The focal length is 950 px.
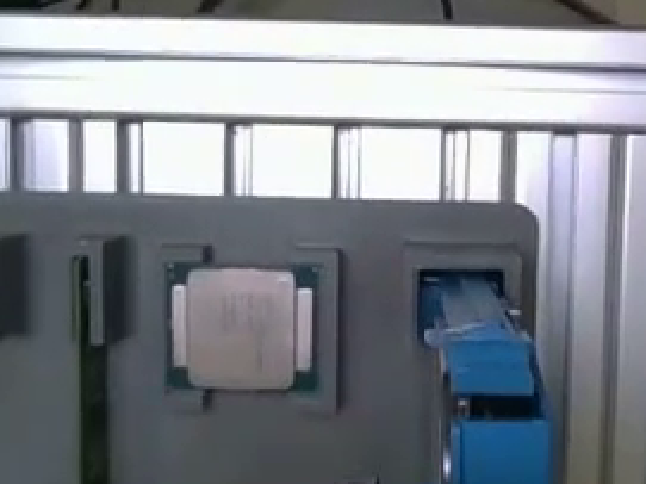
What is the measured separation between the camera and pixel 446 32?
0.34m

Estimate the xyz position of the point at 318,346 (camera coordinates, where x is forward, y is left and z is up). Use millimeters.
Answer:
(336, 1, -37)

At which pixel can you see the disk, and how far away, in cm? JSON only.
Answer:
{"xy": [499, 442], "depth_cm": 18.8}

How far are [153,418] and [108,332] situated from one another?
4.0cm

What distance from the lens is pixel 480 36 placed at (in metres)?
0.34

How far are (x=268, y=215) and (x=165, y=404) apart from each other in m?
0.08

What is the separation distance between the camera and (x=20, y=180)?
36.2 cm

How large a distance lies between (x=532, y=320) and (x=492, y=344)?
138mm

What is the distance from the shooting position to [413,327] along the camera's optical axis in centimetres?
33.9

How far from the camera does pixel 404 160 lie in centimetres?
34.4

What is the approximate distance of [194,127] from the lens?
352 mm

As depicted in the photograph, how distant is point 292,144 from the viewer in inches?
13.72

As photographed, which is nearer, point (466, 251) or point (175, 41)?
point (466, 251)

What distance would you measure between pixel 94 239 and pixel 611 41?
0.20m

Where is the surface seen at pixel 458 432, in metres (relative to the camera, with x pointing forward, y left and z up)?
(0.189, -0.028, -0.038)

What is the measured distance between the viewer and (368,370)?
0.34 metres
